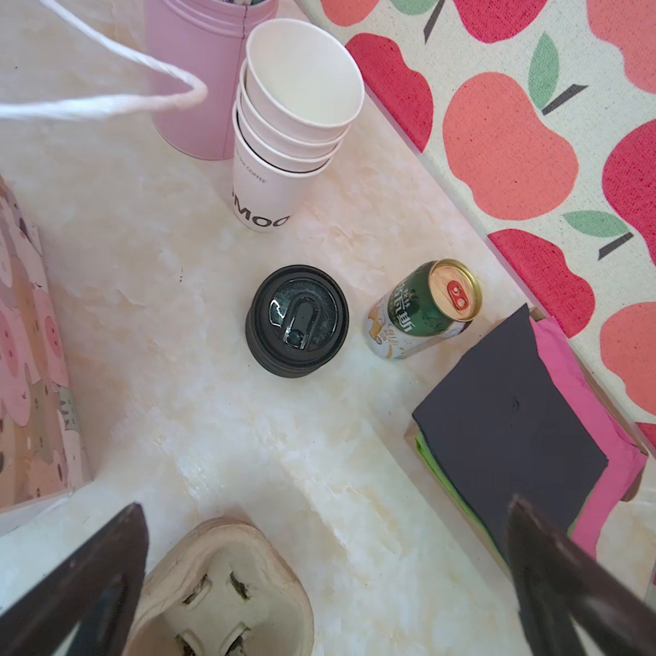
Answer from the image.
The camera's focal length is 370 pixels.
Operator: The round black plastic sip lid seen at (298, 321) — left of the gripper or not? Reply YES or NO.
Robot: YES
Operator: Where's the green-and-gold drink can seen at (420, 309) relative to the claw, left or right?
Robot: right
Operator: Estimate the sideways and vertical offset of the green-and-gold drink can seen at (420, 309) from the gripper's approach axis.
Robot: 8.3 centimetres right, 5.0 centimetres down
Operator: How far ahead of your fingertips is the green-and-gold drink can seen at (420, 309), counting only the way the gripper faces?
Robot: 21.6 centimetres
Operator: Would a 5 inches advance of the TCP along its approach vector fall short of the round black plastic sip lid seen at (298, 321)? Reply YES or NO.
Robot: YES
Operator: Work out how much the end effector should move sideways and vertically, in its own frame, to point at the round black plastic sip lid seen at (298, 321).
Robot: 1.9 centimetres left, 6.0 centimetres down
